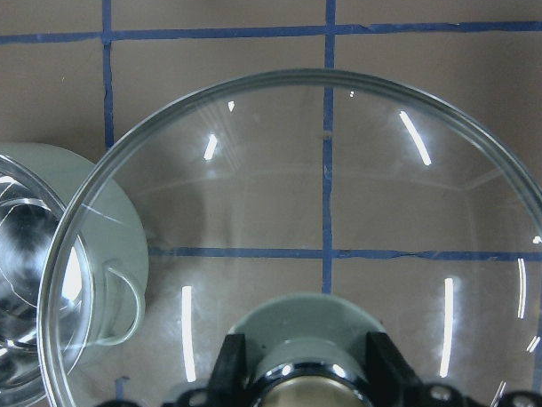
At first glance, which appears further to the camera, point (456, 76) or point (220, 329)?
point (220, 329)

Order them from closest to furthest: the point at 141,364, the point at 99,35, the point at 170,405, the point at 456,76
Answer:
the point at 170,405, the point at 456,76, the point at 99,35, the point at 141,364

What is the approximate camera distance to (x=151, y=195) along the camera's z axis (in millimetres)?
438

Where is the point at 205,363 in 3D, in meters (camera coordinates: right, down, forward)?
(-0.073, 0.177, 0.459)

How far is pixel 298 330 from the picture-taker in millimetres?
148

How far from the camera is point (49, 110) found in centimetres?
46.8

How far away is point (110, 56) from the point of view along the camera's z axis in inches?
17.97

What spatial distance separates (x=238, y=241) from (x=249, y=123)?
0.438ft

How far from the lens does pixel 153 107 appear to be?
1.501 feet

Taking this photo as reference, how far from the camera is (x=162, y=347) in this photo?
48.1 centimetres

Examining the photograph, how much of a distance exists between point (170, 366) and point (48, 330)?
31.1 centimetres

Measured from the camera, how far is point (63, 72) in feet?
1.518

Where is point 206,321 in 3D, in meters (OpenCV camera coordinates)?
(-0.074, 0.135, 0.474)

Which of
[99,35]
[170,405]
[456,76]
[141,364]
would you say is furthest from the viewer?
[141,364]

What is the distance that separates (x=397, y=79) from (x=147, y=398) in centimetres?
45.4

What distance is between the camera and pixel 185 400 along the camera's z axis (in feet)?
0.359

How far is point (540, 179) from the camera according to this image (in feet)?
1.405

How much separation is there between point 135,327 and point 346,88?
292mm

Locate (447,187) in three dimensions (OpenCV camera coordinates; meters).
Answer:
(0.186, -0.017, 0.434)

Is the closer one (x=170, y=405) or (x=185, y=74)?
(x=170, y=405)

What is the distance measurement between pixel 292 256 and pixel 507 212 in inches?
9.13

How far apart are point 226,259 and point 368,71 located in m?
0.255
